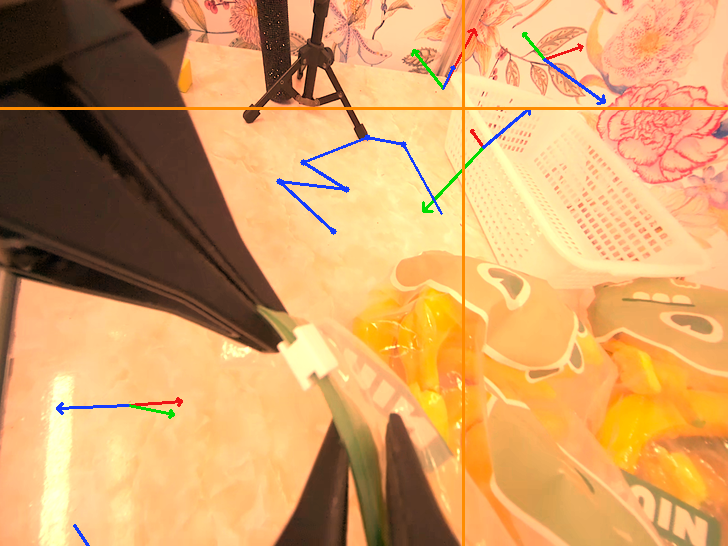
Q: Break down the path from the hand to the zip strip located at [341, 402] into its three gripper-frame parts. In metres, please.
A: Left: 0.009 meters, up: 0.019 meters, back: 0.004 meters.
